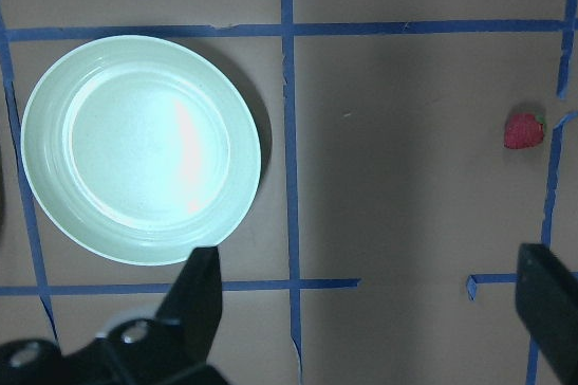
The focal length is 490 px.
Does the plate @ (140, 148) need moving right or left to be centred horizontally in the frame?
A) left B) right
B
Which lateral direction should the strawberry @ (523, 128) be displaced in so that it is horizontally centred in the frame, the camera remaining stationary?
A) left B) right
A
